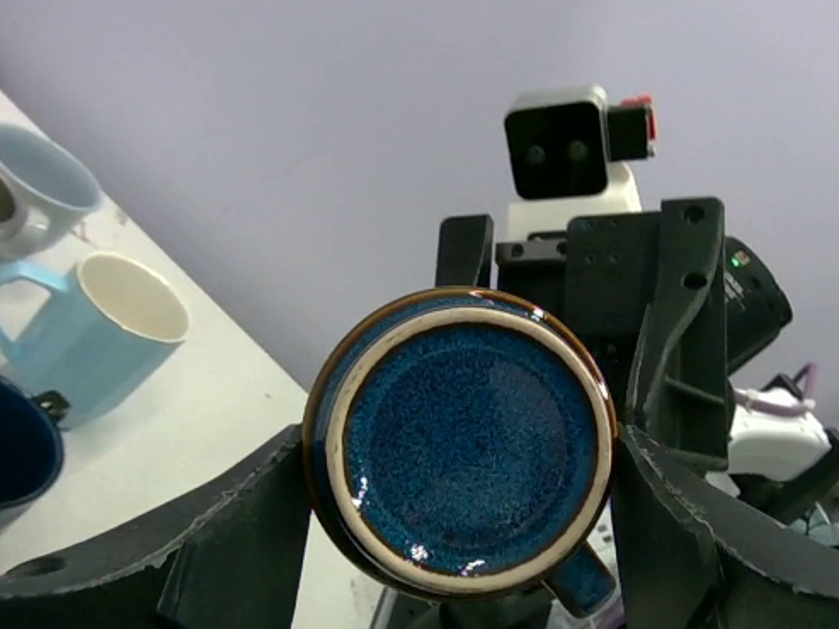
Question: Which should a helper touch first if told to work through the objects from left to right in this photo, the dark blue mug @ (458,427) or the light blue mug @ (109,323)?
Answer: The light blue mug

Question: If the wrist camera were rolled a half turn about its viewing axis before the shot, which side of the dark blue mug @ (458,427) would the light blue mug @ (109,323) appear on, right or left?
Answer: Right

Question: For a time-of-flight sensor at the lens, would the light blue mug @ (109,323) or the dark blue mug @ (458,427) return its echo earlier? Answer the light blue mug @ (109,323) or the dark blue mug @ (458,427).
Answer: The dark blue mug

